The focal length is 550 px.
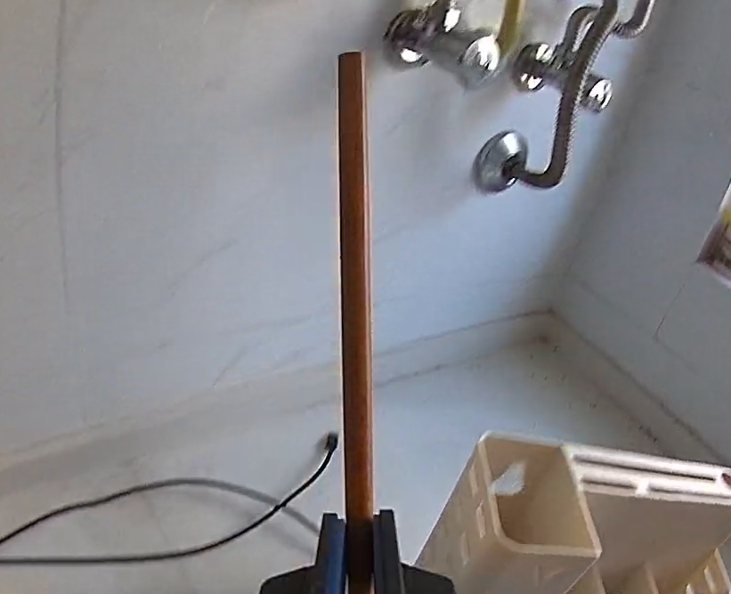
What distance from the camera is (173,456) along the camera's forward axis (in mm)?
429

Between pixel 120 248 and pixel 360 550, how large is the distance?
0.959 feet

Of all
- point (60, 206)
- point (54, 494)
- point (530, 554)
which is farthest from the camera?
point (54, 494)

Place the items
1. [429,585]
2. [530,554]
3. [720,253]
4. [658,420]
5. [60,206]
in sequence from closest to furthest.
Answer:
[429,585] < [530,554] < [60,206] < [720,253] < [658,420]

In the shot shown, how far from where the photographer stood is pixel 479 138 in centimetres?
47.2

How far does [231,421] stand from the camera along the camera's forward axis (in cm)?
46.6

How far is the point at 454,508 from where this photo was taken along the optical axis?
0.958 ft

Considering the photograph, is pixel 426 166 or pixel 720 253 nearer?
pixel 426 166

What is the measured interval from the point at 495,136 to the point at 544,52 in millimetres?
94

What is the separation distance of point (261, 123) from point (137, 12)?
11.5 centimetres

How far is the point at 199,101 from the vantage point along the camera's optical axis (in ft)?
1.027

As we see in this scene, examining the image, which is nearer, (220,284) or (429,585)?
(429,585)

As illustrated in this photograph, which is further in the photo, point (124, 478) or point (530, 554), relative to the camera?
point (124, 478)

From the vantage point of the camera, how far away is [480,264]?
0.581 m

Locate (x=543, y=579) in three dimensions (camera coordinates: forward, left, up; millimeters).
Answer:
(236, -90, -137)

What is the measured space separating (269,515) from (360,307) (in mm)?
336

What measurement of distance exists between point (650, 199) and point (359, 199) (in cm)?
59.8

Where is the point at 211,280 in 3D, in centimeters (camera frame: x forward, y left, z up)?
(39.2, 11.2, 1.5)

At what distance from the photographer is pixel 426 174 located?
46.0 cm

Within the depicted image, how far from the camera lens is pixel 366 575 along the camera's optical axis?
10.3cm

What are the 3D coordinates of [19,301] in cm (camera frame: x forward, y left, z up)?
(30.3, 22.2, 0.7)

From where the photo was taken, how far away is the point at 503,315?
669 mm

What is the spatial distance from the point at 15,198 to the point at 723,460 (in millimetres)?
731
